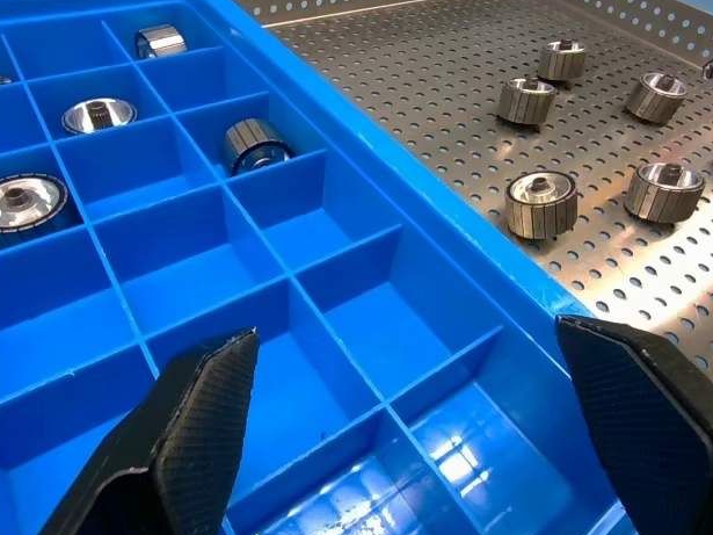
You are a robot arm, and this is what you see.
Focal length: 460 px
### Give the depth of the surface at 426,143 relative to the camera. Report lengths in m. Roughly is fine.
0.31 m

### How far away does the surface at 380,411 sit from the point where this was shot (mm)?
139 mm

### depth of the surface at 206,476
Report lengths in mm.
71 mm

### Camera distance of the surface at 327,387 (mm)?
174 mm

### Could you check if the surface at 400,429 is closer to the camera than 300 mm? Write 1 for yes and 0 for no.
1

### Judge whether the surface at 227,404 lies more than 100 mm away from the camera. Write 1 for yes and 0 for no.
0

